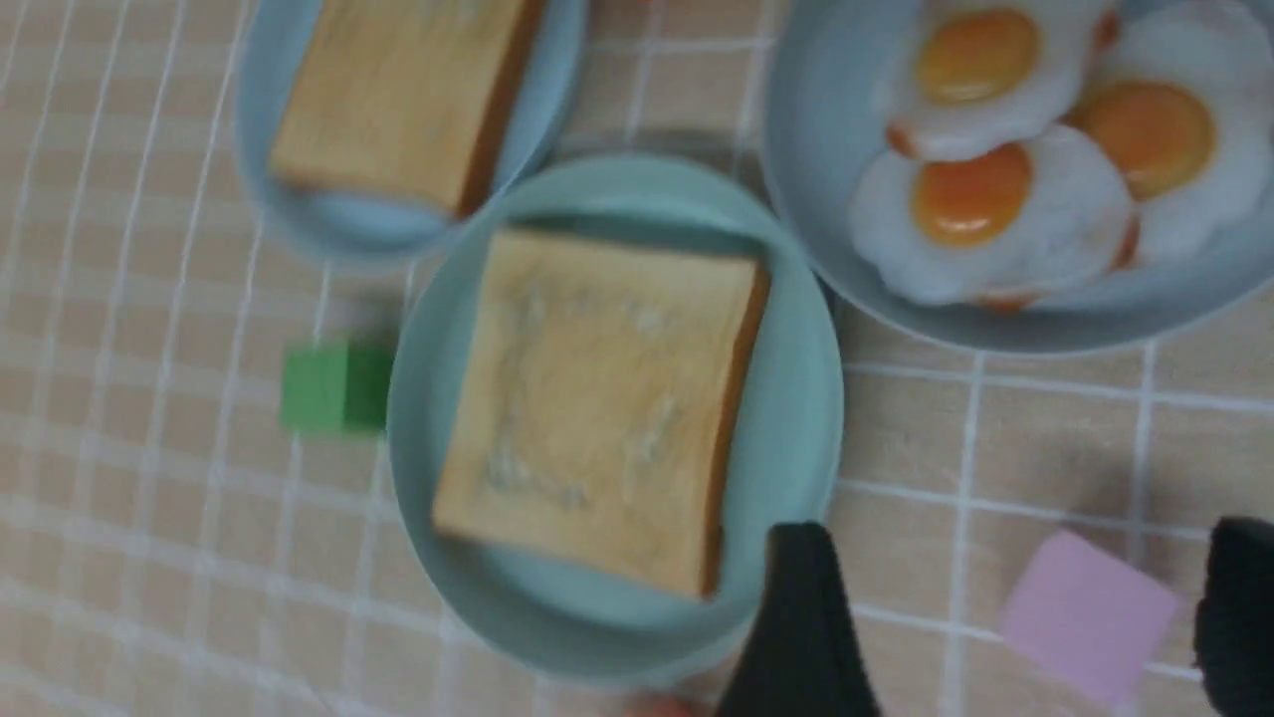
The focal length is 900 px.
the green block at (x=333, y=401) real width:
4.5 centimetres
